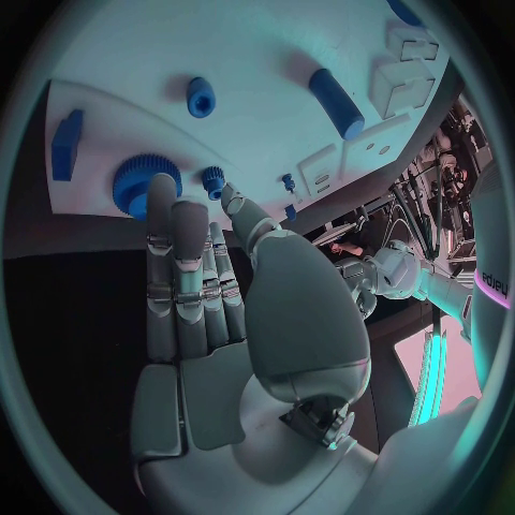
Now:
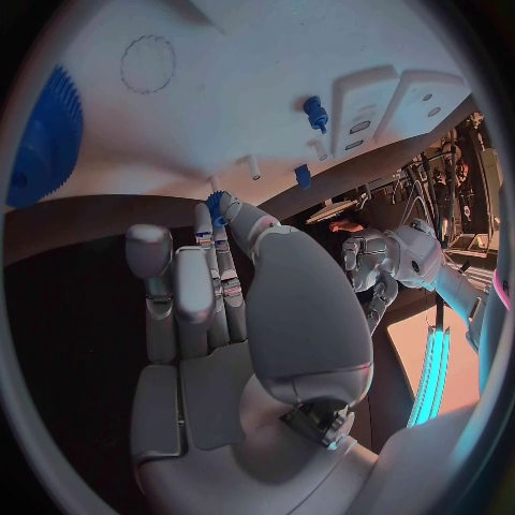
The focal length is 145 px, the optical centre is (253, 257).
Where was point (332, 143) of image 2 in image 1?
[307, 190]
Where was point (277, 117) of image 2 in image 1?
[268, 186]
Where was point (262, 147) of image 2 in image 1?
[261, 200]
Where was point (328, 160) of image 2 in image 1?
[306, 201]
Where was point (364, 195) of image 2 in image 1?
[362, 218]
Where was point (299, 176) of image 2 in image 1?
[288, 212]
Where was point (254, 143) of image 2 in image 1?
[256, 199]
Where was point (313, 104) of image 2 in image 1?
[287, 178]
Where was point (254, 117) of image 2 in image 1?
[256, 189]
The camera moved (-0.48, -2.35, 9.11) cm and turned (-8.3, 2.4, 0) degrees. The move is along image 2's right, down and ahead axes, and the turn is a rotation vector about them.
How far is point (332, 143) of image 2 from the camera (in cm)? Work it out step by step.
In image 1: (307, 190)
Lens distortion: too large to triangulate
Estimated depth ~ 13.2 cm
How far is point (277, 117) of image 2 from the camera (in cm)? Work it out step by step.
In image 1: (268, 186)
Lens distortion: too large to triangulate
Estimated depth ~ 8.4 cm
